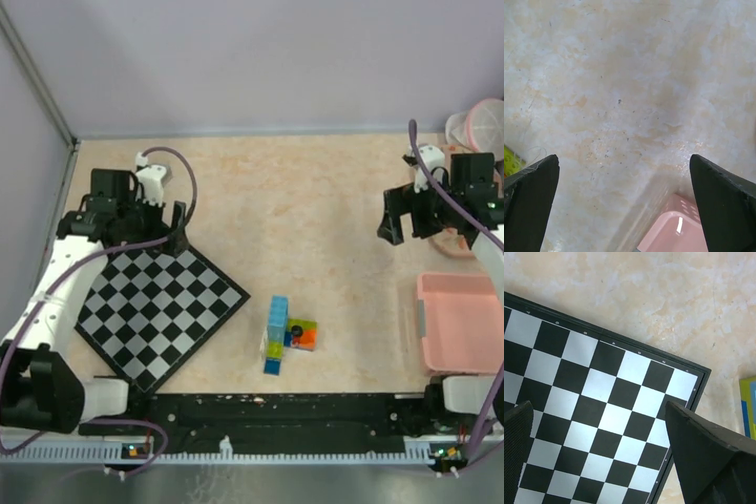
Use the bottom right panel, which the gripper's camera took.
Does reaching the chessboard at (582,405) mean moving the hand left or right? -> Left.
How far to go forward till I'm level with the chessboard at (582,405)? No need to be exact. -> Roughly 3 inches.
